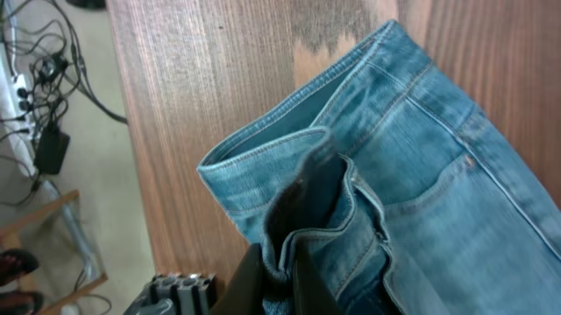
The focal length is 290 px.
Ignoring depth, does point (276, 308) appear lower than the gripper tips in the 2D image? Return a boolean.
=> True
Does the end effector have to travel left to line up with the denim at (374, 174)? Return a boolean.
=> False
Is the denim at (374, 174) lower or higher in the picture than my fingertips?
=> Higher
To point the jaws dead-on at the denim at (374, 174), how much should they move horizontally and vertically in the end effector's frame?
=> 2.7 inches to the right, 1.1 inches down
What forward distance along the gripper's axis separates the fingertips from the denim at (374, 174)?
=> Approx. 4.2 inches
